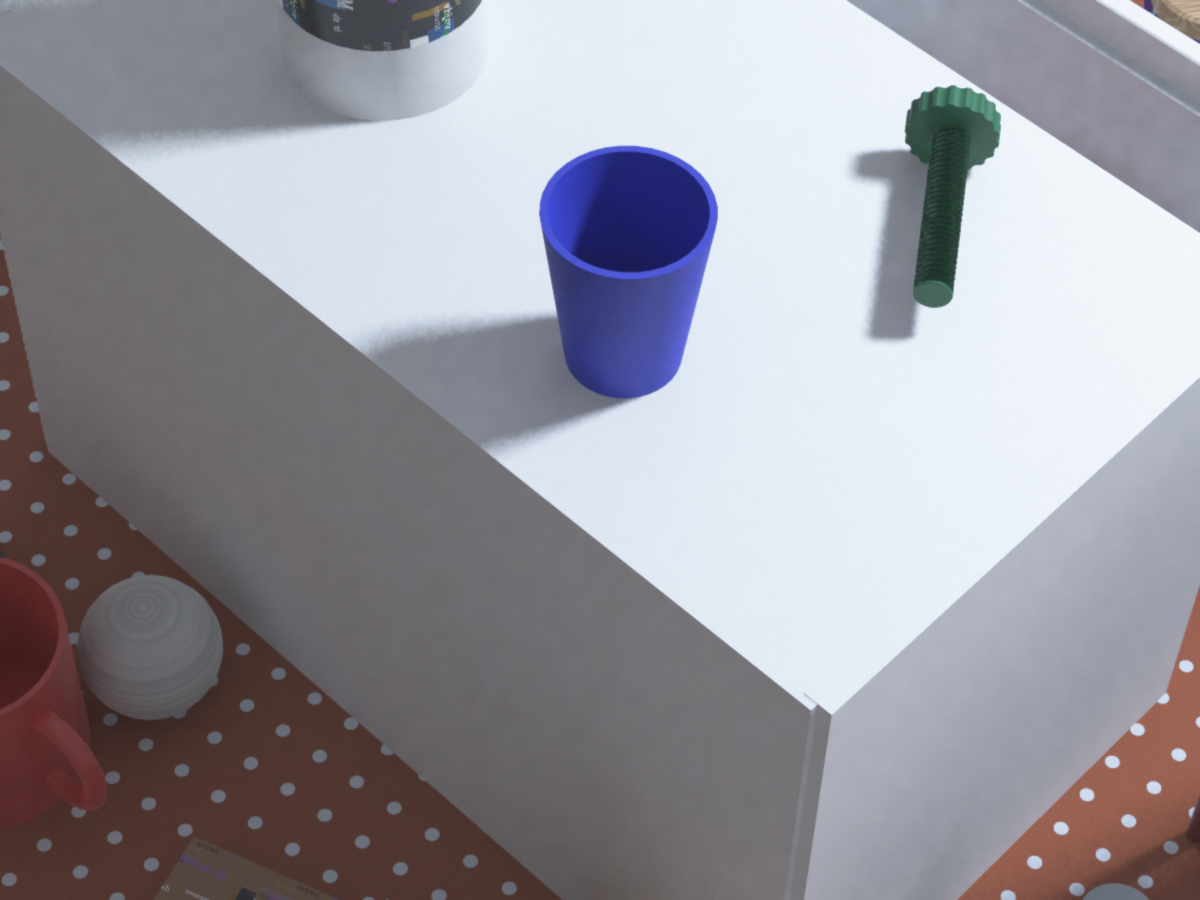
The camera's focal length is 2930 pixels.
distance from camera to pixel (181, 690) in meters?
1.34

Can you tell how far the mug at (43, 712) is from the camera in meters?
1.28

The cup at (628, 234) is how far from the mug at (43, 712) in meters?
0.36

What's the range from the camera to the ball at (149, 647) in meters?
1.33

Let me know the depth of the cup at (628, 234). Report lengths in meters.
1.12

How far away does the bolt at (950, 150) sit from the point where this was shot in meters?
1.17

